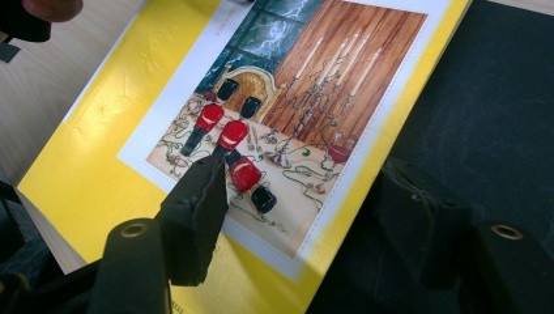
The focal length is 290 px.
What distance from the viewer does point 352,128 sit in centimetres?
9.6

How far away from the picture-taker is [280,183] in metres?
0.098

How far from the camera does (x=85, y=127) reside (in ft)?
0.539

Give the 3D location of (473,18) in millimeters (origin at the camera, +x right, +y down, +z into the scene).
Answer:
(88, -61, 126)

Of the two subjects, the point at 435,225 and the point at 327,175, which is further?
the point at 327,175

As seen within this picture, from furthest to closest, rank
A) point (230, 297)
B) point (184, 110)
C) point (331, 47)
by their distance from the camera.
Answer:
1. point (184, 110)
2. point (331, 47)
3. point (230, 297)

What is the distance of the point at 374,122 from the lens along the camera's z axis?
0.094 meters

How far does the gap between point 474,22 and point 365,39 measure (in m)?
0.059

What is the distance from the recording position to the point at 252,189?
0.101 meters

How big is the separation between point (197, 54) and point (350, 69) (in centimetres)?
8.6

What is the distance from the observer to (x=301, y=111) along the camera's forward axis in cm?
10.6

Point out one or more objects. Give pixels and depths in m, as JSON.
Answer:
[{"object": "black folder", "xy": [485, 106], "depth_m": 0.110}]

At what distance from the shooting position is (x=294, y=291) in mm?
86

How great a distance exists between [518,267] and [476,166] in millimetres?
61

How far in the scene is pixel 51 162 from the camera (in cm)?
16.5

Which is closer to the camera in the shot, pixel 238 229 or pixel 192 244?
pixel 192 244

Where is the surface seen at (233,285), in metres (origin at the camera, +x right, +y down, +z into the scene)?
(-0.014, 0.042, 0.093)

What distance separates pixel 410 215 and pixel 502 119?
2.67 inches
